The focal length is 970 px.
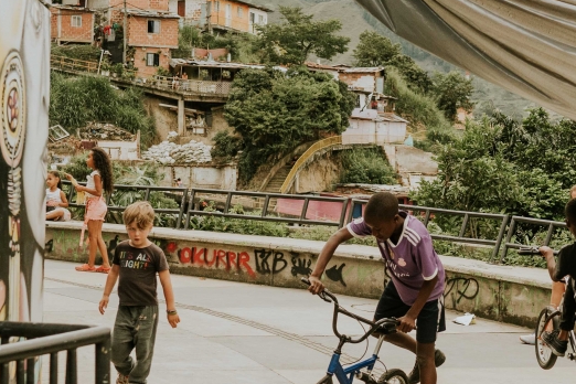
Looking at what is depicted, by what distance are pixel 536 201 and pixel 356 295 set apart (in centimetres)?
670

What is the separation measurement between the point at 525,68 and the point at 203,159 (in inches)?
2419

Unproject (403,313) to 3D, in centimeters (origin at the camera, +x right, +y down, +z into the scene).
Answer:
(82, 87, 686)

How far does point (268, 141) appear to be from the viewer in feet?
227

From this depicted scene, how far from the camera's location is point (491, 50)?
18.3 ft

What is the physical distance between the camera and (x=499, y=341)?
34.7ft

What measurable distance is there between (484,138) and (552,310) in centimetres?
1233

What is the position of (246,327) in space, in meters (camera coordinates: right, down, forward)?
(-0.47, 1.54, 10.98)

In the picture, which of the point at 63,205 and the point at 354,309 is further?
the point at 63,205

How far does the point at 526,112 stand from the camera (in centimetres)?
2089

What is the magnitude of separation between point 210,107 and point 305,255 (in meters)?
65.8

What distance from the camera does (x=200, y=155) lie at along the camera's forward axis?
66.4 meters

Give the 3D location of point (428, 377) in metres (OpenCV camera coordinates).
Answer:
(0.95, 1.26, 6.47)

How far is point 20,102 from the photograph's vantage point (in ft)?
18.5

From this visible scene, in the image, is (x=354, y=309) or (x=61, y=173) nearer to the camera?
(x=354, y=309)

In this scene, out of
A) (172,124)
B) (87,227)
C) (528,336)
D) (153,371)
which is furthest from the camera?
(172,124)

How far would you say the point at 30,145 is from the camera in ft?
19.2

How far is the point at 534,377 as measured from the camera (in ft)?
29.1

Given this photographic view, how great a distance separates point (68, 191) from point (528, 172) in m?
11.8

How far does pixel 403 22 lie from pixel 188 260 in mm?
10412

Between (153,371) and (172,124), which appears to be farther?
(172,124)

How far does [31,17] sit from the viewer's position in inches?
231

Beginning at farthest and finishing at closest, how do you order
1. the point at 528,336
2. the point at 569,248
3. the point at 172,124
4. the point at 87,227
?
the point at 172,124, the point at 87,227, the point at 528,336, the point at 569,248
